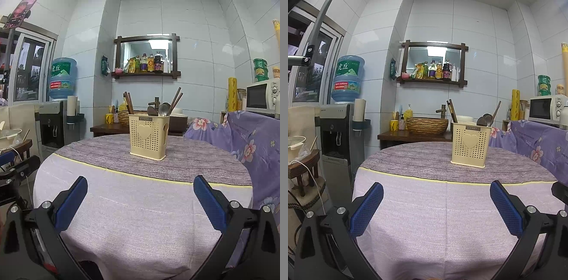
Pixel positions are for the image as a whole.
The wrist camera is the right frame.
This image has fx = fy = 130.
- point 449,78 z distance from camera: 1251 mm.
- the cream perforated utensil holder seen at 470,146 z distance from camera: 458 mm.
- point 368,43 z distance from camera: 944 mm.
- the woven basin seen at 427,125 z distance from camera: 1043 mm.
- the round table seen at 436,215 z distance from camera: 219 mm.
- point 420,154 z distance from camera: 585 mm.
